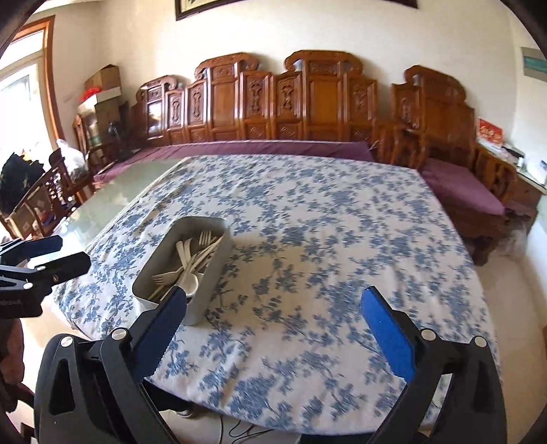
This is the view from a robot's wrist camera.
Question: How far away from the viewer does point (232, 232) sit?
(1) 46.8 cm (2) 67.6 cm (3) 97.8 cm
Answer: (1)

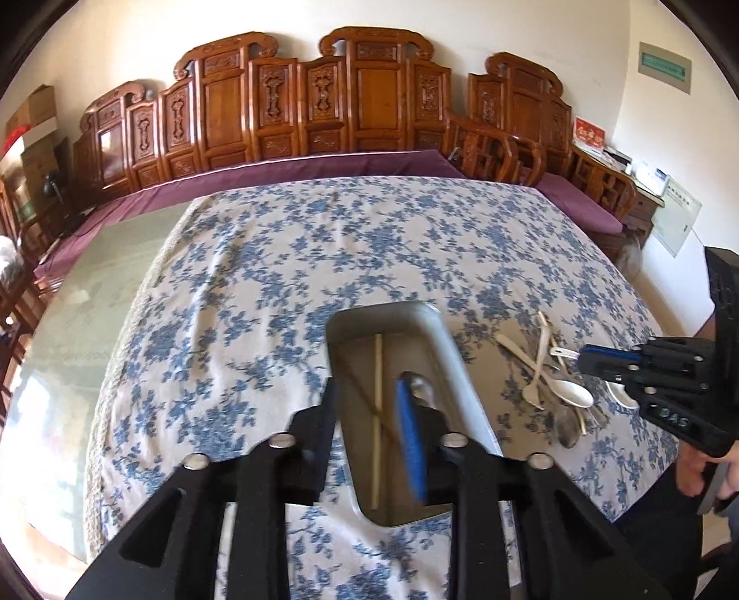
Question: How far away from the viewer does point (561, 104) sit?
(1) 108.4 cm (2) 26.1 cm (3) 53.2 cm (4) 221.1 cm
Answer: (1)

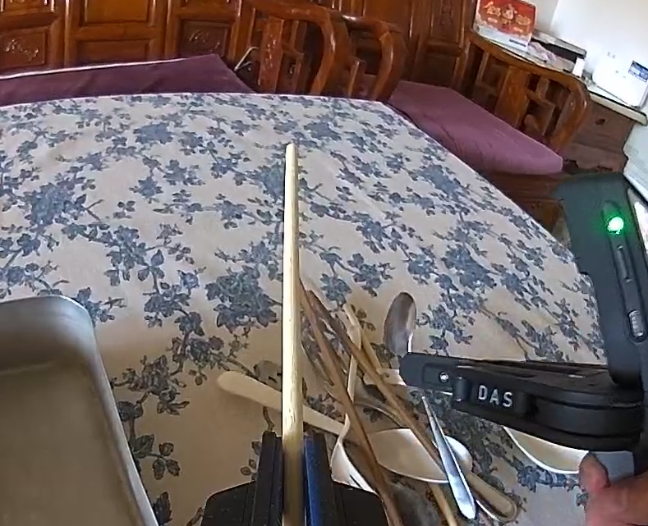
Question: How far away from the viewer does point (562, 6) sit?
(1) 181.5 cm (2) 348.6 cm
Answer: (1)

